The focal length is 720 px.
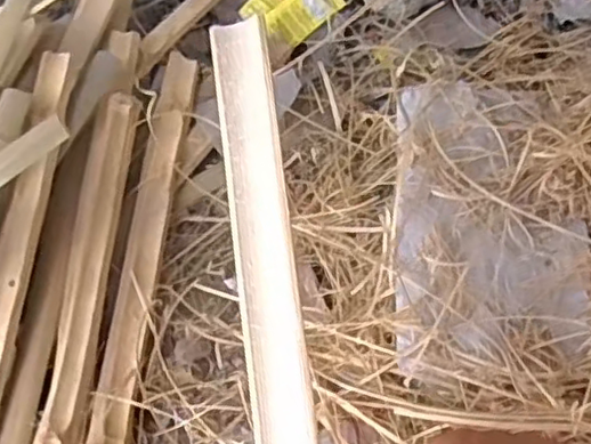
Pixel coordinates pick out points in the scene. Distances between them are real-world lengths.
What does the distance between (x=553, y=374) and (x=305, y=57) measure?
0.524m

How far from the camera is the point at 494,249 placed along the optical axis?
720 millimetres

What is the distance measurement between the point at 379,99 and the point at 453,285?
321 millimetres

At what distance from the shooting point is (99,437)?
72.8cm

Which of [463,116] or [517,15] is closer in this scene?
[463,116]

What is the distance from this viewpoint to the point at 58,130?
27.72 inches

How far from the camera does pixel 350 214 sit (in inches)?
33.01

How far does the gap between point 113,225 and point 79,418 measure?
219 millimetres

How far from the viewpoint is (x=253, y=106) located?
0.380 metres

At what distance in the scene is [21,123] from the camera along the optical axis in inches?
31.41

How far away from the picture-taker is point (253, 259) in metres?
0.358

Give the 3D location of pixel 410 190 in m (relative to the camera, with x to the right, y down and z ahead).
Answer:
(0.123, -0.033, 0.771)

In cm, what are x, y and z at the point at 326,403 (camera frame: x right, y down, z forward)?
(3.2, 18.2, 71.3)

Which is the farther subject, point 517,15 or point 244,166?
point 517,15

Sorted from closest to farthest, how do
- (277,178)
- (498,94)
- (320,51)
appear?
(277,178), (498,94), (320,51)

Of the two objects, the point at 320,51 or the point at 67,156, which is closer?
the point at 67,156

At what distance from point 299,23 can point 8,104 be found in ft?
1.360

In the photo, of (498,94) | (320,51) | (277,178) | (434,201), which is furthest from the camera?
(320,51)

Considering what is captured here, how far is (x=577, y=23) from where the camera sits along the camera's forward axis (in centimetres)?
98.6

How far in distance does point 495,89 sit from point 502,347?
32.1 cm

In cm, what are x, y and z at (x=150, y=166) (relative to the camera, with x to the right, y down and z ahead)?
(-17.3, -6.5, 88.0)

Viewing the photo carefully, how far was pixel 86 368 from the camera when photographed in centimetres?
75.5

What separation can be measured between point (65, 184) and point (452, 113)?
0.438 metres
